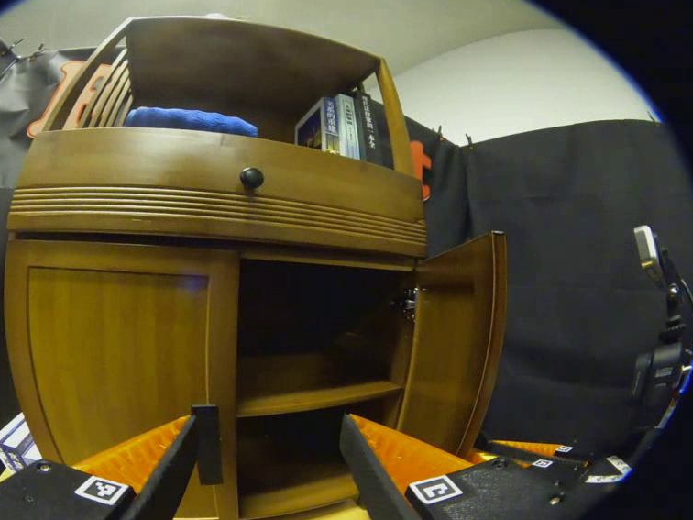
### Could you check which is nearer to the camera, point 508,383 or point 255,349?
Point 255,349

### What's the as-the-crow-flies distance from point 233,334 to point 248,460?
Approx. 45.1 centimetres

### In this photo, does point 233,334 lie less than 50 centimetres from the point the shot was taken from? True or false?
True

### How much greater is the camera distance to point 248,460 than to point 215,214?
Approx. 19.4 centimetres

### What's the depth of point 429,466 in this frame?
Approx. 9.0 centimetres

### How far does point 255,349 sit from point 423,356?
Approx. 37.3 centimetres

